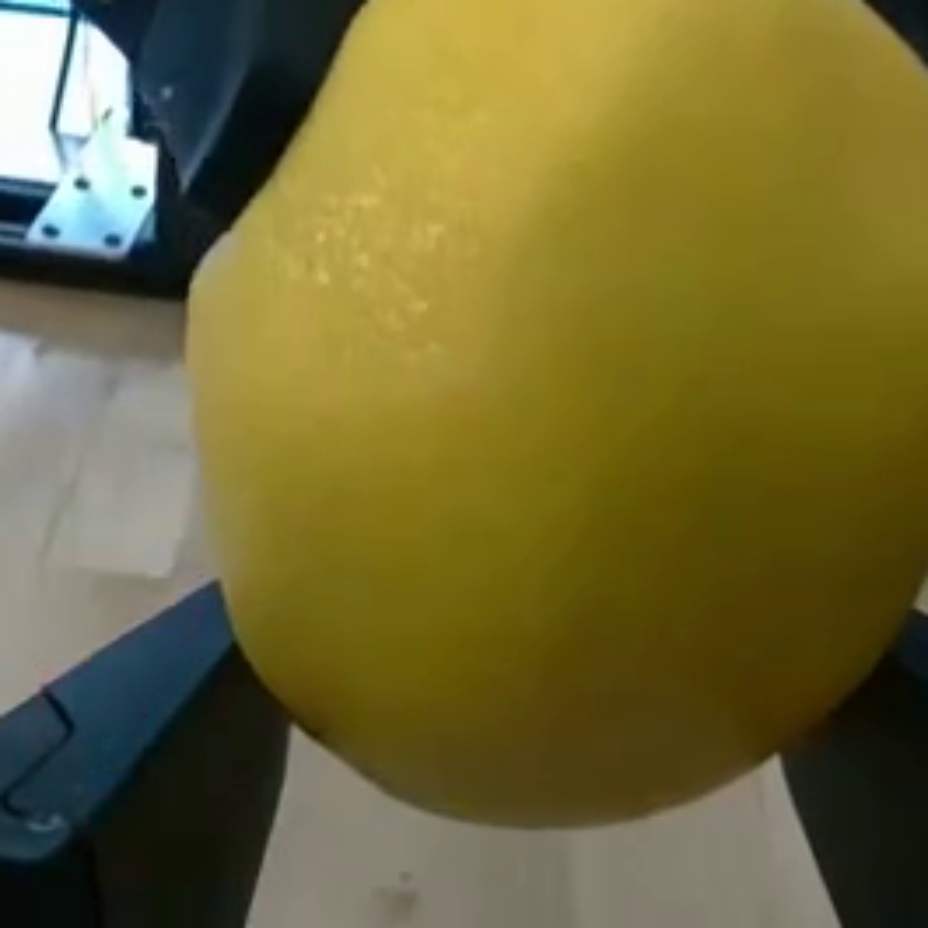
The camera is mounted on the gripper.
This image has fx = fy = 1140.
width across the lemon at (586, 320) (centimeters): 5.8
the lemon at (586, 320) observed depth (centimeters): 6.3
